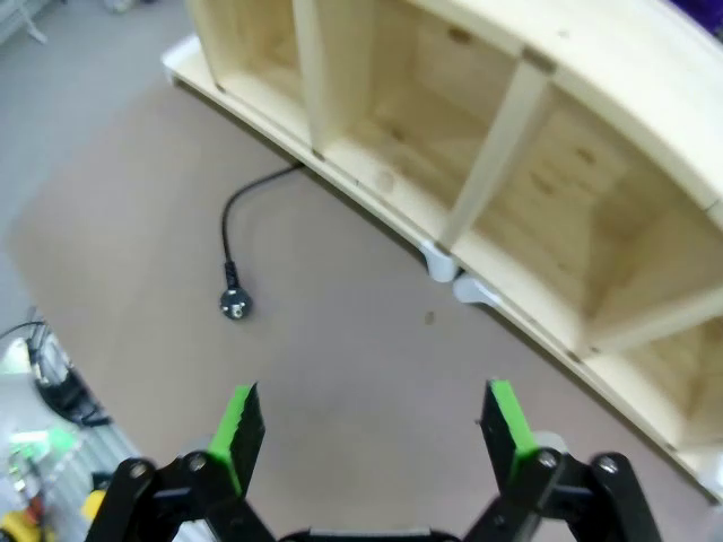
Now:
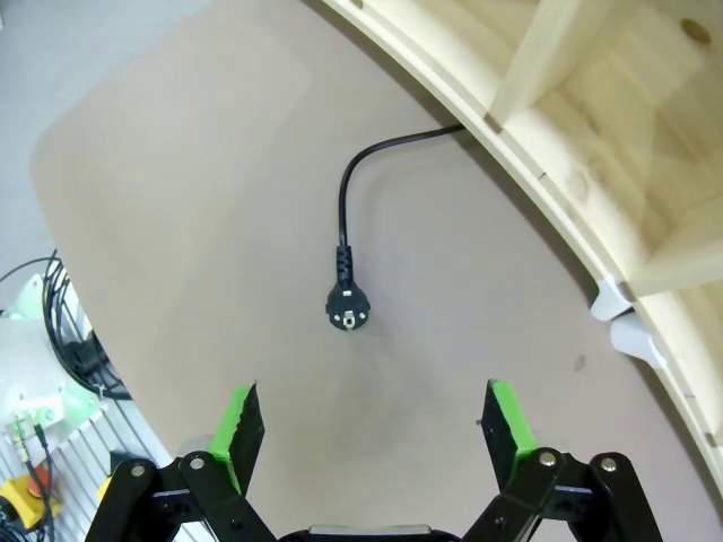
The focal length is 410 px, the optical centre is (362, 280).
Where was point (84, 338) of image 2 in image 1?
[62, 380]
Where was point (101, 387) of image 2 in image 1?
[80, 417]
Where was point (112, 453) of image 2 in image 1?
[94, 475]
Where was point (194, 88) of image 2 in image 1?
[120, 173]
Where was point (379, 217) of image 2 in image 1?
[253, 240]
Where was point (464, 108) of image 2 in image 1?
[298, 149]
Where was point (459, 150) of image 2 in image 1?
[307, 181]
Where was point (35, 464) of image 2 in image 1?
[30, 495]
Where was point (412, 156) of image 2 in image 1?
[273, 192]
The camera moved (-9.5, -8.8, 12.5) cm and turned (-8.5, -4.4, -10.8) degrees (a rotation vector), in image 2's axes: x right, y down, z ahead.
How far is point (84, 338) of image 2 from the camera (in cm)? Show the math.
Match in image 1: (62, 380)
Lens distortion: too large to triangulate
Depth ≈ 47.6 cm
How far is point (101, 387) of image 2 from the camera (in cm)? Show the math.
Match in image 1: (80, 417)
Lens distortion: too large to triangulate
Depth ≈ 45.9 cm
